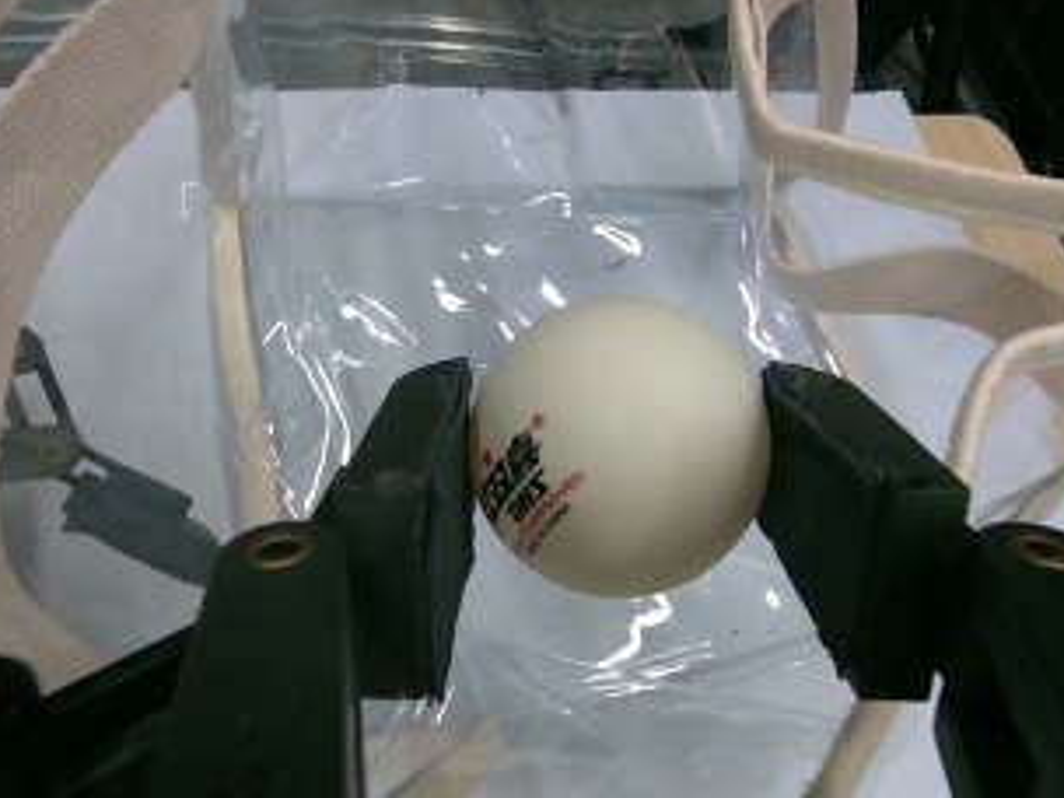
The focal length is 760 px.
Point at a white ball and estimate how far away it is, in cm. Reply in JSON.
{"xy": [621, 442], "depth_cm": 8.2}
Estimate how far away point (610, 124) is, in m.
0.349
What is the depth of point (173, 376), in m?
0.258
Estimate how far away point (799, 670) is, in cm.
27.8
